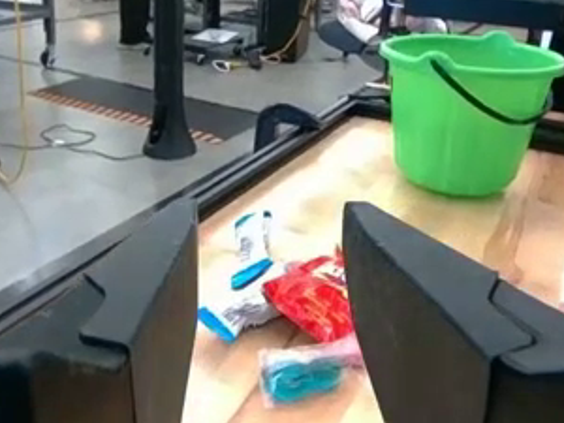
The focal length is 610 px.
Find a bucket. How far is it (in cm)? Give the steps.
Position in the image: (469, 79)
Edges: (392, 117), (544, 112)
Size in the image = sqrt((544 - 392)**2 + (117 - 112)**2) = 152 px
Real size ~ 13.1 cm
Depth = focal length * real size / size in the image = 610 * 13.1 / 152 = 52.6 cm
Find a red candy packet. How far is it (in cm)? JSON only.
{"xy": [307, 292], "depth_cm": 38.4}
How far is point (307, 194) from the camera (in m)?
0.575
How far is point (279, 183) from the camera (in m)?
0.598
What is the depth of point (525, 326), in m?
0.063
